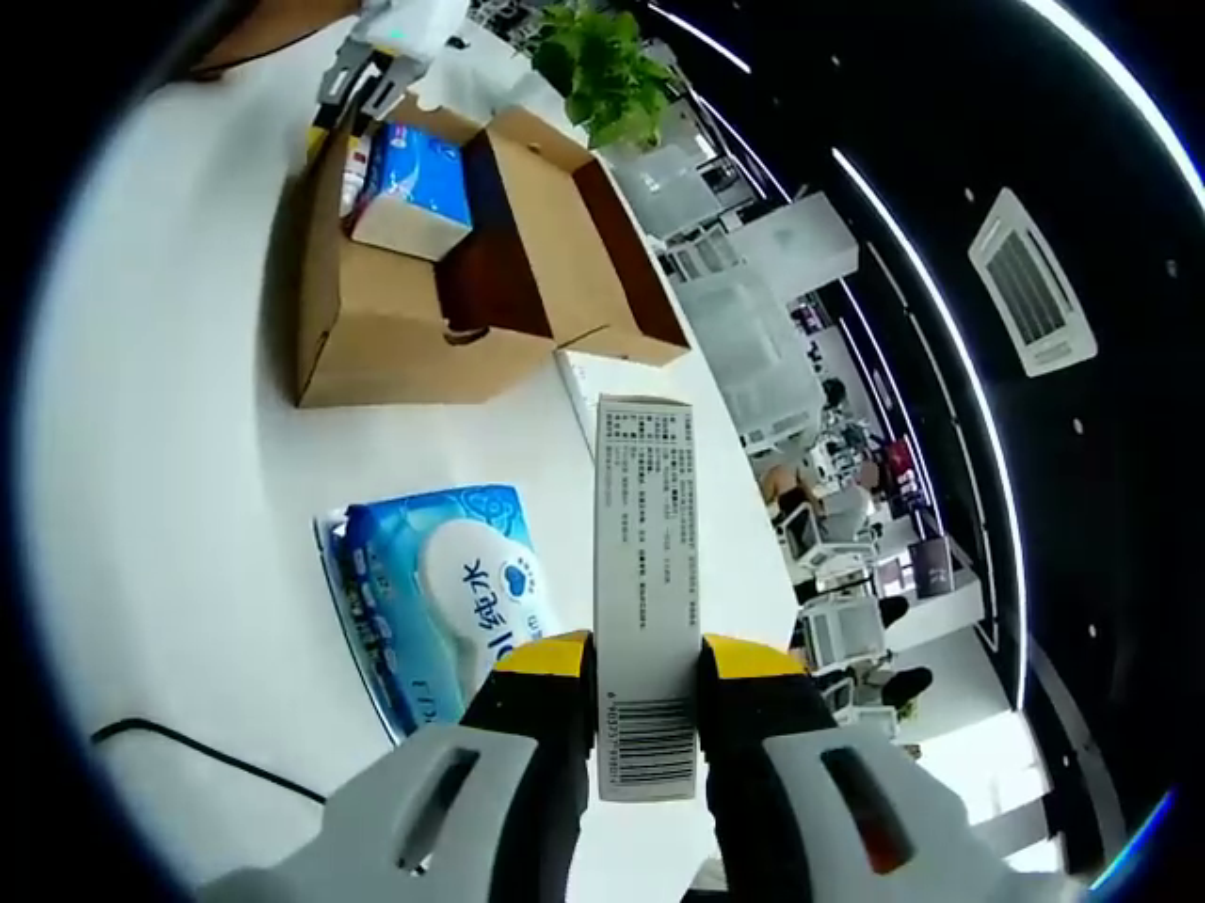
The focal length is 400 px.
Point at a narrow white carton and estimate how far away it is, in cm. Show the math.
Pixel: (646, 527)
Edge pixels: (595, 598), (697, 598)
Apparent size = 697 - 595 = 102 px
Physical size ≈ 2.6 cm
Distance = focal length · physical size / apparent size = 400 · 2.6 / 102 = 10.2 cm
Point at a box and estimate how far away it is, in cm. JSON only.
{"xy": [411, 207], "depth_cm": 22.8}
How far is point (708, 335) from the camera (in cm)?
104.1
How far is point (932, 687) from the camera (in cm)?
306.4
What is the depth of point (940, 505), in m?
4.065
